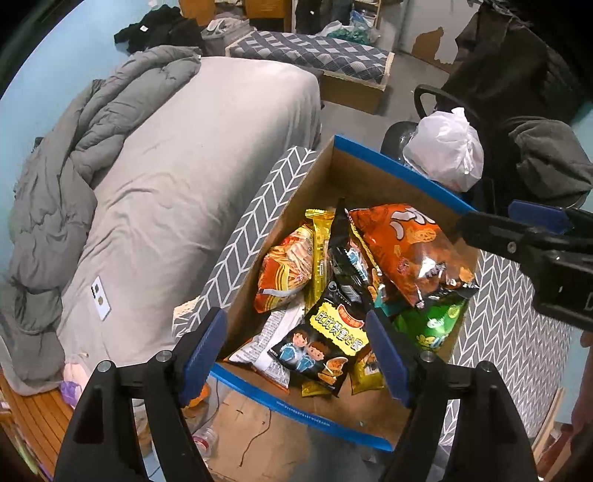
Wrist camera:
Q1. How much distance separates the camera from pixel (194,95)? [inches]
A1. ~31.7 in

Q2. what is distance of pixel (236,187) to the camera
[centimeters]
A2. ~70.4 cm

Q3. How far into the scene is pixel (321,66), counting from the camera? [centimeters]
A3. ~106.3 cm

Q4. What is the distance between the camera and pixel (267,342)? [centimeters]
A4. ~22.0 cm

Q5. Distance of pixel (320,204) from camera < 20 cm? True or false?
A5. False

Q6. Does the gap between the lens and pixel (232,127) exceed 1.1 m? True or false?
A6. False

